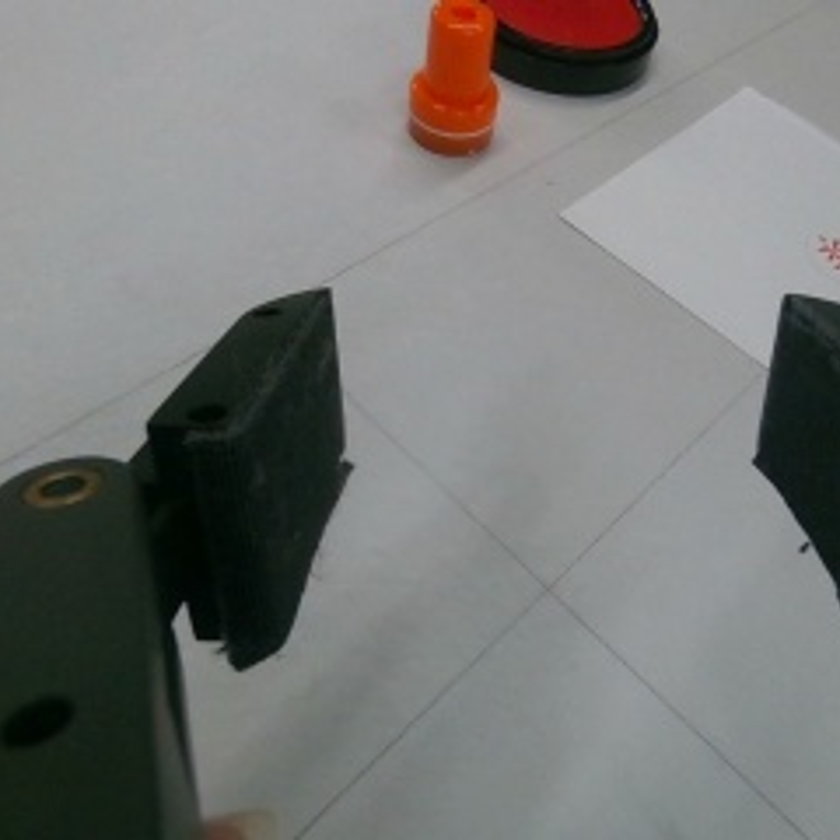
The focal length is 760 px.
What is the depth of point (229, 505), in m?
0.076
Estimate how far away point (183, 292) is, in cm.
17.8
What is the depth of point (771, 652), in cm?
15.2
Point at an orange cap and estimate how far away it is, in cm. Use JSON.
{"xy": [456, 92], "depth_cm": 21.1}
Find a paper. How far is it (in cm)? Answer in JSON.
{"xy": [754, 215], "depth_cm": 23.0}
